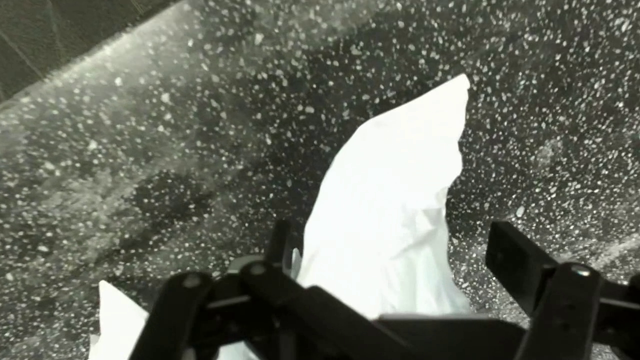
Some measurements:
Estimate how far from the lens the spot at [143, 159] is. roughly 6.8 inches
How far back from the lens is the spot at [151, 248]? roughly 7.7 inches
Estimate the distance that separates the spot at [0, 336] and the spot at [143, 159]. roughly 5.8 inches
